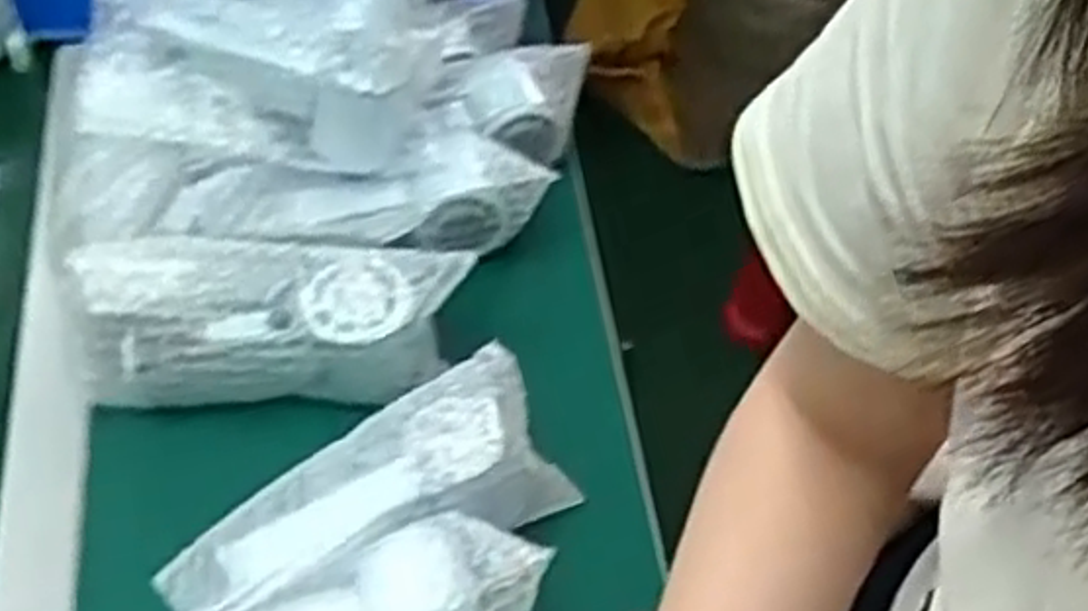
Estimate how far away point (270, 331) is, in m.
0.653
